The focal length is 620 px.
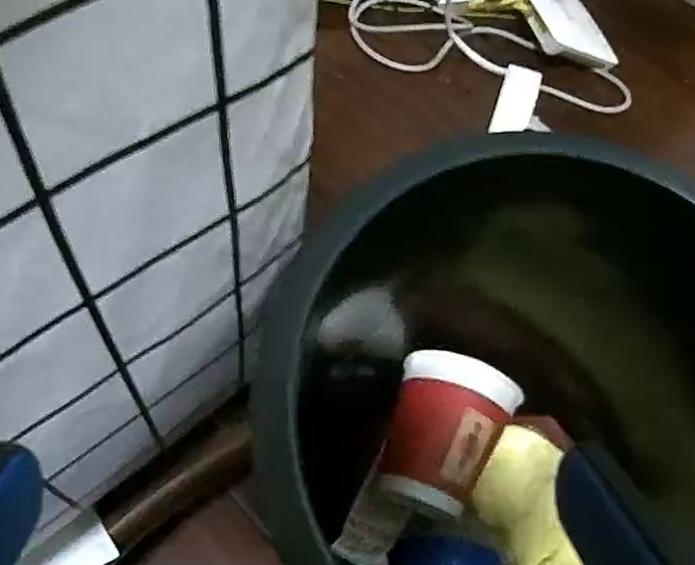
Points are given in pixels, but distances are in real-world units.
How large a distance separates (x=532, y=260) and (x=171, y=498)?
233 mm

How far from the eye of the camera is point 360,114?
0.61 meters

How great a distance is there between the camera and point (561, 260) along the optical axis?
0.31 meters

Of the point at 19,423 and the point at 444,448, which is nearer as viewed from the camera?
the point at 19,423

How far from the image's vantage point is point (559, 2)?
0.70 meters

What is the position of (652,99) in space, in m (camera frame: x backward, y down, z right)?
(-0.673, -0.223, 0.383)

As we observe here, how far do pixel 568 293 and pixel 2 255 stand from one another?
28.5cm

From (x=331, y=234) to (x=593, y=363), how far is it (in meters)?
0.21

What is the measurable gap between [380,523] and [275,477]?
0.606 ft

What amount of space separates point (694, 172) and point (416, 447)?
510 mm

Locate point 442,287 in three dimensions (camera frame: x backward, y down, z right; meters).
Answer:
(-0.313, 0.002, 0.049)

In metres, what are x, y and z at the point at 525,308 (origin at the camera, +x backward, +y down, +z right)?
(-0.339, 0.015, 0.102)

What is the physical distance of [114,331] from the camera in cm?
16.5

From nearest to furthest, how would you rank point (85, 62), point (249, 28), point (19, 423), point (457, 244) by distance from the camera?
point (85, 62), point (249, 28), point (19, 423), point (457, 244)

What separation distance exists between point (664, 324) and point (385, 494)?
0.578 ft

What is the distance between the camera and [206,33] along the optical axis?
11.8 centimetres

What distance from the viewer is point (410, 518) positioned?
339 millimetres

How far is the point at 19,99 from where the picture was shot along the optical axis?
9.5 centimetres

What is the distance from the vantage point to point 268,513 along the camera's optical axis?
0.553 feet

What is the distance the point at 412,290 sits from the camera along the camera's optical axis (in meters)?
0.30

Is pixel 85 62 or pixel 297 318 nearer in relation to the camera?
pixel 85 62

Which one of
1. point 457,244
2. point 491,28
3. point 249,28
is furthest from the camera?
point 491,28
